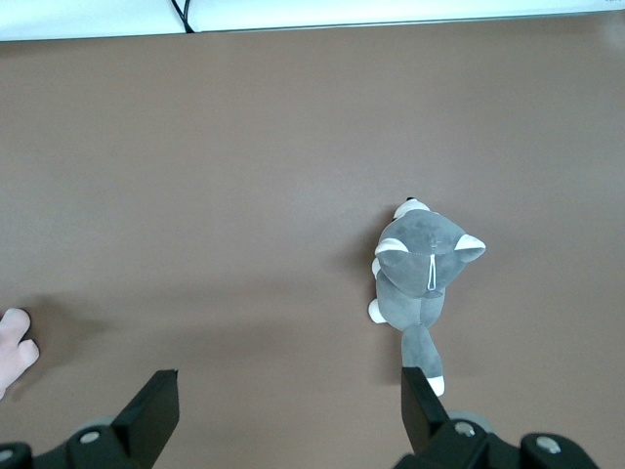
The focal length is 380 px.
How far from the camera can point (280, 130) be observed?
618mm

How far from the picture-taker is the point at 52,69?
610 millimetres

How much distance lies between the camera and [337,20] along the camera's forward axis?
611 millimetres

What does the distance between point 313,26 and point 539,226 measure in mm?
500

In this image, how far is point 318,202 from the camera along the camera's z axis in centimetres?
62.0

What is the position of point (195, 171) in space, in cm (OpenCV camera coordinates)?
(-19.4, -10.5, 61.6)

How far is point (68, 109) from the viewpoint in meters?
0.61

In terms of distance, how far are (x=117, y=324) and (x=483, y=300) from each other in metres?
0.60

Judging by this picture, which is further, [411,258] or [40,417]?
[40,417]

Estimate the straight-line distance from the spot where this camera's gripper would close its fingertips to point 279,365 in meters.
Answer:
0.48

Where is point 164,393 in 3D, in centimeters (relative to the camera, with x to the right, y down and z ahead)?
(-5.4, 5.7, 13.5)

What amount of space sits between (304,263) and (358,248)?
0.09m

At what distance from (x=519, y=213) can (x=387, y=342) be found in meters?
0.31

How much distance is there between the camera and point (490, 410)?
24.72 inches

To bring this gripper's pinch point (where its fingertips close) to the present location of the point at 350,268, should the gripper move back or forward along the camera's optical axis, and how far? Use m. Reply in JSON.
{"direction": "forward", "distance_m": 0.458}

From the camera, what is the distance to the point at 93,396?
0.61 meters

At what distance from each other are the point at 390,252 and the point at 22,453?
41.2 centimetres

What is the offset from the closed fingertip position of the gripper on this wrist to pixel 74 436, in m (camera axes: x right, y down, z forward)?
(-0.056, -0.004, -0.060)

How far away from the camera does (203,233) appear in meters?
0.62

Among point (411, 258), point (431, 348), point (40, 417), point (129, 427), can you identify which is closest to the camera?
point (129, 427)

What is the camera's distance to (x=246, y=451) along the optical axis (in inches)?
24.42

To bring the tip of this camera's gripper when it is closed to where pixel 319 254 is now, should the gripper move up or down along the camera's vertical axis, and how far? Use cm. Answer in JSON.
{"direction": "up", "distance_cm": 2.9}

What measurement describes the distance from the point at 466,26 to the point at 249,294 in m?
0.57

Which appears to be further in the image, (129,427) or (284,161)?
(284,161)

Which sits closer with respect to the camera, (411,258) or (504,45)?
(411,258)

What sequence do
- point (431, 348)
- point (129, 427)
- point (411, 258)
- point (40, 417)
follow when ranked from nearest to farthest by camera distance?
point (129, 427) → point (411, 258) → point (431, 348) → point (40, 417)

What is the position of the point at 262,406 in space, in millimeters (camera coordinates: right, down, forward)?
(-87, 282, 620)
